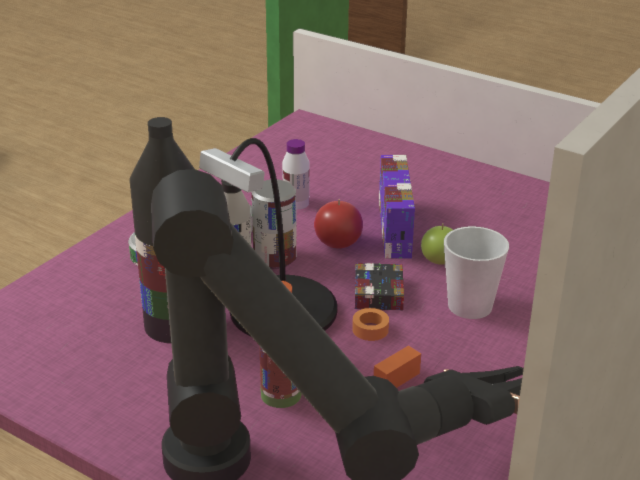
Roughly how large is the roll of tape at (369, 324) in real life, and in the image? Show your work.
Real span ≈ 4.8 cm
Edge pixels: (353, 324), (388, 324)
Span in the image = 388 − 353 = 35 px
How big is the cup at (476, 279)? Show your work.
Real span ≈ 12.9 cm
Edge pixels: (476, 227), (476, 318)
Span in the image = 318 − 227 = 91 px
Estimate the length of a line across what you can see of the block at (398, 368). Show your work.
Real span ≈ 4.0 cm
Edge pixels: (391, 355), (406, 381)
Span in the image = √((406 − 391)² + (381 − 355)²) = 30 px
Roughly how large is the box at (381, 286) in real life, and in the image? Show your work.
Real span ≈ 6.9 cm
Edge pixels: (355, 286), (403, 286)
Span in the image = 403 − 355 = 48 px
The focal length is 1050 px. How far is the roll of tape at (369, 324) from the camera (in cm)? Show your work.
Distance from the camera = focal length × real span / span in the image = 1050 × 4.8 / 35 = 144.0 cm
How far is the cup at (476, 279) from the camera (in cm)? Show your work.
Distance from the camera = focal length × real span / span in the image = 1050 × 12.9 / 91 = 148.8 cm
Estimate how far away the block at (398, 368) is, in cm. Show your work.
Distance from the camera = focal length × real span / span in the image = 1050 × 4.0 / 30 = 140.0 cm
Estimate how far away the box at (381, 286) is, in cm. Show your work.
Distance from the camera = focal length × real span / span in the image = 1050 × 6.9 / 48 = 150.9 cm
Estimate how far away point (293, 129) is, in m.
1.998
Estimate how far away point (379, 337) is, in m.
1.436
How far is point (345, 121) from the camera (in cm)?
202.5
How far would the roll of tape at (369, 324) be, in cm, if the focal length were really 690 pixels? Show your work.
Distance from the camera = focal length × real span / span in the image = 690 × 4.8 / 35 = 94.6 cm
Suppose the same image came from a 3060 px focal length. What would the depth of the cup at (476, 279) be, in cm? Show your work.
Distance from the camera = focal length × real span / span in the image = 3060 × 12.9 / 91 = 433.8 cm
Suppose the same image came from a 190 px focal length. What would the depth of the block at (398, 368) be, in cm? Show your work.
Distance from the camera = focal length × real span / span in the image = 190 × 4.0 / 30 = 25.3 cm
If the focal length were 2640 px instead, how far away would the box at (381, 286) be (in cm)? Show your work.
Distance from the camera = focal length × real span / span in the image = 2640 × 6.9 / 48 = 379.5 cm
